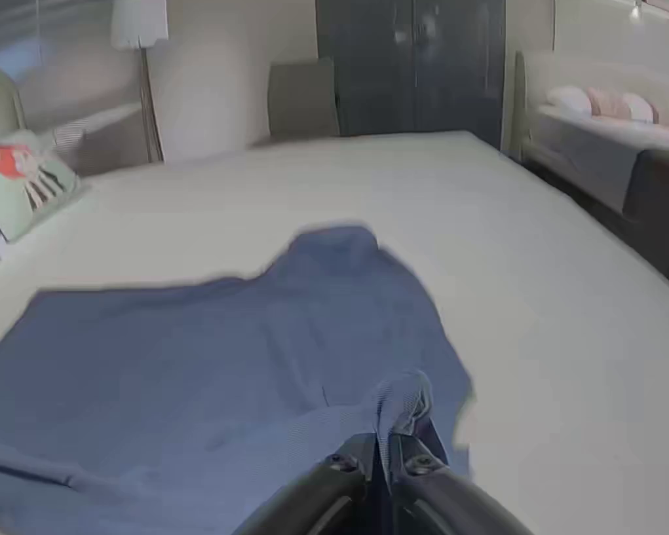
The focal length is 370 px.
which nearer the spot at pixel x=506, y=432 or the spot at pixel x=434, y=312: the spot at pixel x=506, y=432
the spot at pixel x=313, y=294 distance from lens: 17.8 inches
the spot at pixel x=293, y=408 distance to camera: 12.1 inches
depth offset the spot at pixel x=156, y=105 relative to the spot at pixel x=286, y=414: 92.7 inches
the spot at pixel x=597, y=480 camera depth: 8.0 inches
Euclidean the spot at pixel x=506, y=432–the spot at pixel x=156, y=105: 126.5 inches
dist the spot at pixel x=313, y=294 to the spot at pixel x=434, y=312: 5.8 inches
